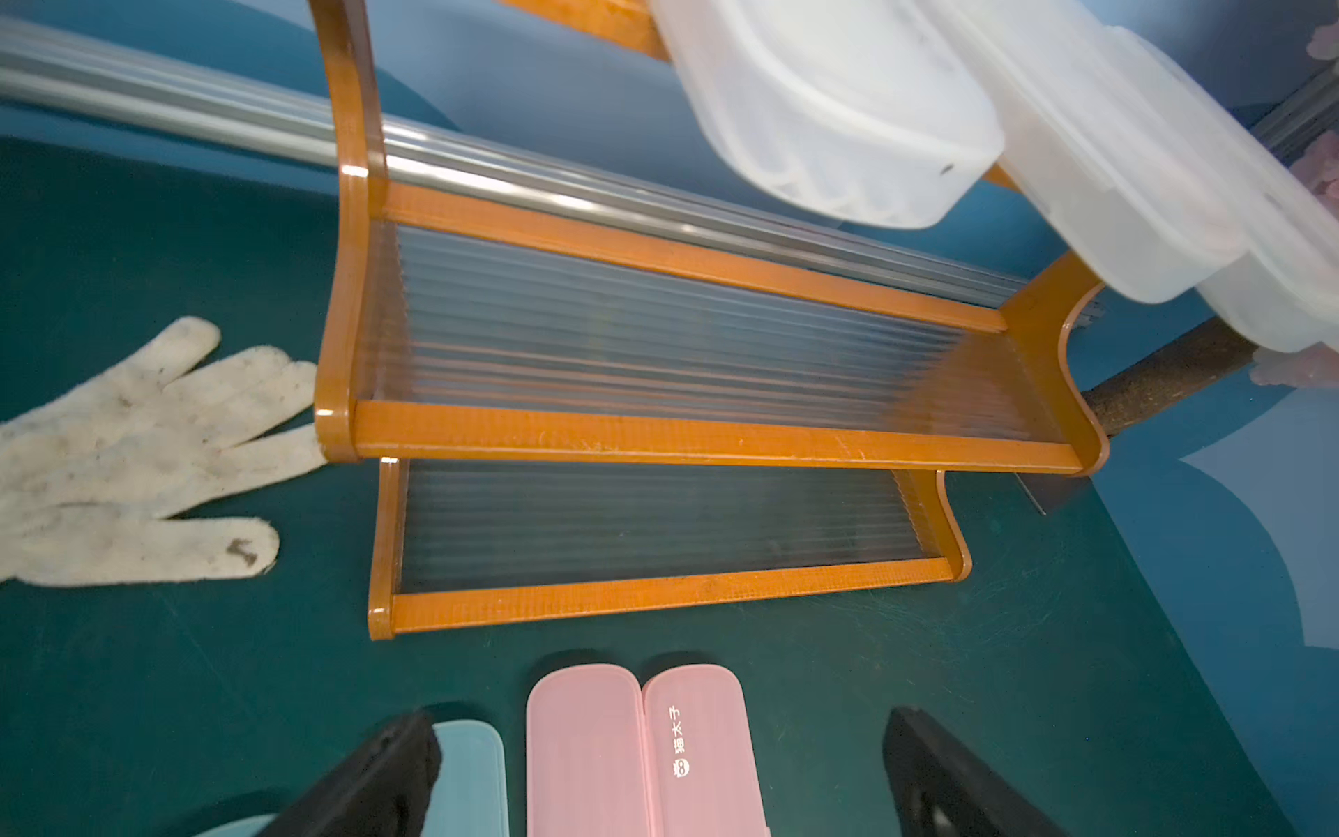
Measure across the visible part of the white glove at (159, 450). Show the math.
True span ≈ 15.3 cm
Edge pixels: (154, 338), (166, 582)
Span in the image = √((166 - 154)² + (582 - 338)²) = 244 px
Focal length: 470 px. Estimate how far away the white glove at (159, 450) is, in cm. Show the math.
Depth = focal length × true span / span in the image = 470 × 15.3 / 244 = 29.5 cm
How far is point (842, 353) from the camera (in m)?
0.31
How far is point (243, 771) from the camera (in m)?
0.24
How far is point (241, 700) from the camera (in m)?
0.25
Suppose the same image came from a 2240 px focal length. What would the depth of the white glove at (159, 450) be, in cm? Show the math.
Depth = focal length × true span / span in the image = 2240 × 15.3 / 244 = 140.5 cm
